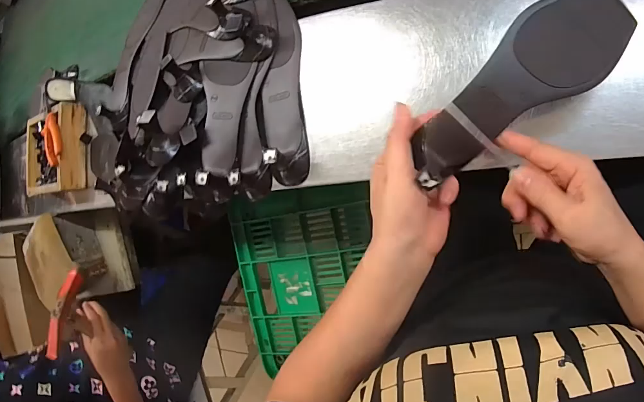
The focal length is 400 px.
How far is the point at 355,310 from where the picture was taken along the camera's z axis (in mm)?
324

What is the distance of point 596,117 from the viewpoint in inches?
12.13

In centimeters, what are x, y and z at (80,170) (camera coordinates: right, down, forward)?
(-44.9, -5.0, 62.5)

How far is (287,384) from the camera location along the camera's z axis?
1.171 ft

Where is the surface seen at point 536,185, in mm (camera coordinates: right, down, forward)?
(160, -11, 266)

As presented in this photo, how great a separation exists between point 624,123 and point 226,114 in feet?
1.42

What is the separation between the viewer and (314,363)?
1.118 ft

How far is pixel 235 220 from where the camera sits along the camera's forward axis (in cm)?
76.8

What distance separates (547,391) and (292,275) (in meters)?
0.57

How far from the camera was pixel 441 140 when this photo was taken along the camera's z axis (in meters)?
0.31

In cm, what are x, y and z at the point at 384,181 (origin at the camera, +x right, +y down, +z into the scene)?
(4.9, -1.6, 30.9)

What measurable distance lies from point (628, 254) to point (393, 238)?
0.19 m

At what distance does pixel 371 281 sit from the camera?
315 mm

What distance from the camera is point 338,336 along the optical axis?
0.33 metres

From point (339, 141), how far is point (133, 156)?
312 mm

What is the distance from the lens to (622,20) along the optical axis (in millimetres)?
241
